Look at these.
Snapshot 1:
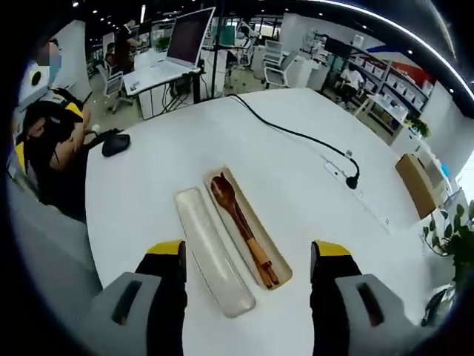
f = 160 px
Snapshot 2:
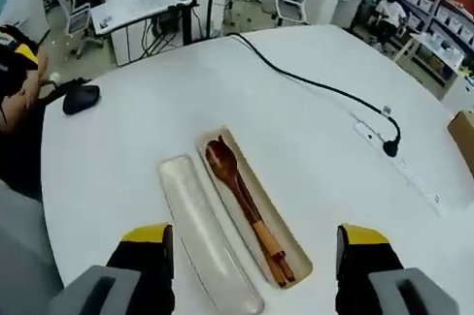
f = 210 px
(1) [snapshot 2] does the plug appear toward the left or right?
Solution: Right.
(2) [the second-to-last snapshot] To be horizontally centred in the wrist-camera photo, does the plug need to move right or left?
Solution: Left.
